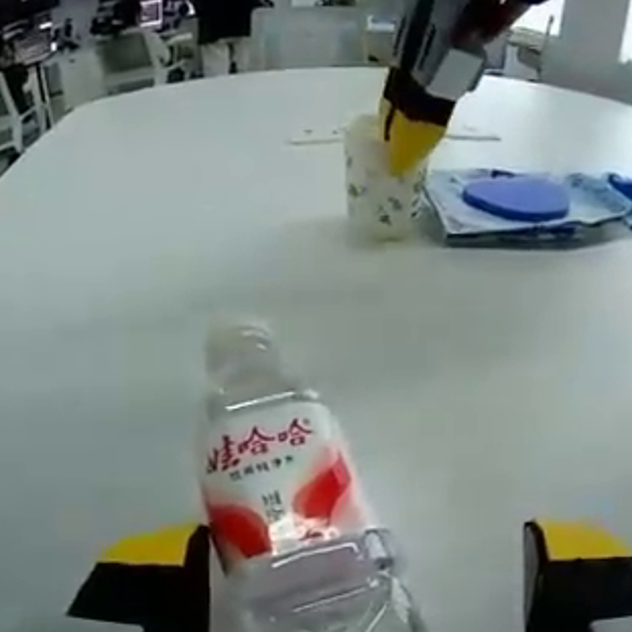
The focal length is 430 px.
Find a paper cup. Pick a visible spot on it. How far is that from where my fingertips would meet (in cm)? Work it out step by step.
Where the fingertips would meet: pixel (359, 503), depth ~ 12.4 cm
Paper cup: pixel (383, 200), depth ~ 28.6 cm
Ahead = object depth - fingertip depth = 28.6 - 12.4 = 16.2 cm
Right of the fingertips ~ 1.3 cm
Down from the fingertips ~ -14.6 cm
Straight-line distance = sqrt(ahead**2 + right**2 + down**2) = sqrt(16.2**2 + 1.3**2 + (-14.6)**2) = 21.8 cm
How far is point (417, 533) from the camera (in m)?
0.159
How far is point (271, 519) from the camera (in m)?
0.107
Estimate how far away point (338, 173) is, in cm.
39.7
